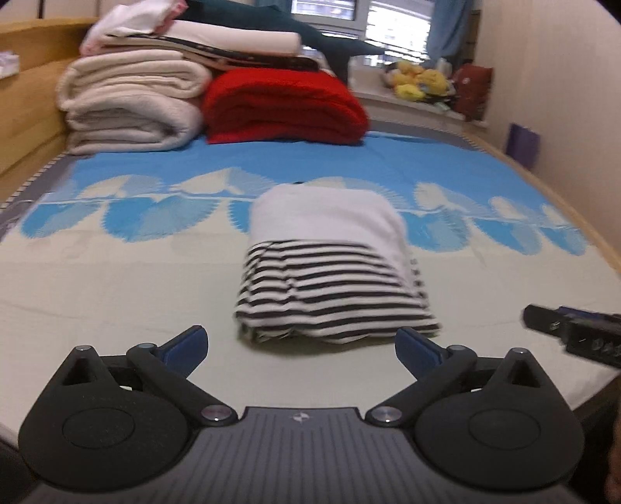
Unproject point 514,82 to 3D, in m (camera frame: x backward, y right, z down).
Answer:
(-1.105, 1.227, -1.032)

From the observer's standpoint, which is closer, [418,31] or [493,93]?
[493,93]

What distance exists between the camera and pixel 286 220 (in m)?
0.41

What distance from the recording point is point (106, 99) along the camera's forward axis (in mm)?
699

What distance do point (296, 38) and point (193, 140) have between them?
0.52 m

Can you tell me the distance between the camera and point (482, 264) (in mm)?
513

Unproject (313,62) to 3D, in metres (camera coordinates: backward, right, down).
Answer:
(-0.872, 0.032, -0.711)

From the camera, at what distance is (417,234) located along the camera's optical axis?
0.58m

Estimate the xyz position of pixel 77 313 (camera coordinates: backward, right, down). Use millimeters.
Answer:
(-333, -344, 83)

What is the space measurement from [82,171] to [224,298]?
75.7cm

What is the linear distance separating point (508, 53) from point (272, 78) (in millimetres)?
1487

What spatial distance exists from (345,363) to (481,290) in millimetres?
308

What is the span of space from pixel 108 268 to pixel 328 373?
0.39 meters

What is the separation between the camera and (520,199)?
2.750 feet

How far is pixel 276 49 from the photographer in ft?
2.63

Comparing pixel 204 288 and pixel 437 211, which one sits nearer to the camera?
pixel 204 288

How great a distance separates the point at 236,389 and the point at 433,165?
97.2 centimetres

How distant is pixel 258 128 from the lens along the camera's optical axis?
2.964 ft

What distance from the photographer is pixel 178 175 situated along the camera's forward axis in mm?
688

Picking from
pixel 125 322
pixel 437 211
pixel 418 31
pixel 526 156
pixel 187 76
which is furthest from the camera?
pixel 418 31

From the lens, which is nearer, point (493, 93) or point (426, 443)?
point (426, 443)

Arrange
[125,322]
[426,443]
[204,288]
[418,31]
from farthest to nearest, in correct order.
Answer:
[418,31]
[204,288]
[125,322]
[426,443]

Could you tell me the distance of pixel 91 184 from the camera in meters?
0.64
